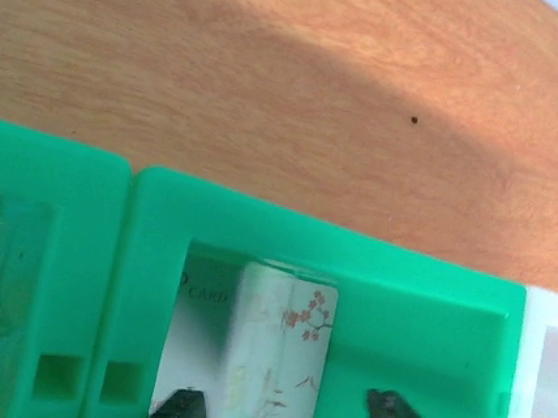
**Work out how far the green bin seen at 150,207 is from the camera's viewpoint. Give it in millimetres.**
~82 mm

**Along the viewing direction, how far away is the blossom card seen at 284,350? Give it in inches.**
~7.1 in

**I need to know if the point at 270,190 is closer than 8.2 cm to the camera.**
No

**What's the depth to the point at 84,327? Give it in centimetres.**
~7.7 cm

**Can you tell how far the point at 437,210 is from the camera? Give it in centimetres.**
~24.6 cm

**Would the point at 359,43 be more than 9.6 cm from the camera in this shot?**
Yes

